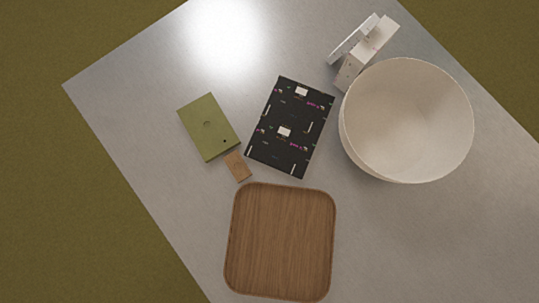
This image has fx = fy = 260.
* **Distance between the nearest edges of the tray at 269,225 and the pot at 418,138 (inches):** 3.1 inches
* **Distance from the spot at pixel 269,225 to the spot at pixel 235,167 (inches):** 5.3 inches
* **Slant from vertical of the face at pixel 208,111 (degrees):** 90°
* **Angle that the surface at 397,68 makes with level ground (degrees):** 82°
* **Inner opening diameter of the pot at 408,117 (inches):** 9.1 inches
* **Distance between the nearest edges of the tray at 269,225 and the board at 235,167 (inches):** 0.3 inches
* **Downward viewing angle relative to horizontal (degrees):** 80°
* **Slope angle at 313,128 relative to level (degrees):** 0°
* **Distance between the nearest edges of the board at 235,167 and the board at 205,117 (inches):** 0.3 inches
